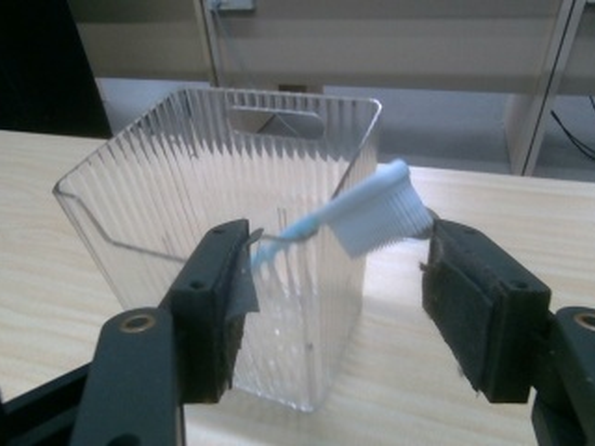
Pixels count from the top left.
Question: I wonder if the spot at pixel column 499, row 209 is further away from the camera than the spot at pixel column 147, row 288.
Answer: Yes

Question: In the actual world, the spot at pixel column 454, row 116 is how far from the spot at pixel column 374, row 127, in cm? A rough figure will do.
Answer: 205 cm

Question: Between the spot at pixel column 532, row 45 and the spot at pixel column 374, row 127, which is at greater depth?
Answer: The spot at pixel column 532, row 45

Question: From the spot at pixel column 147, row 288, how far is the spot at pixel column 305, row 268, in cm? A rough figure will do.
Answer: 8 cm

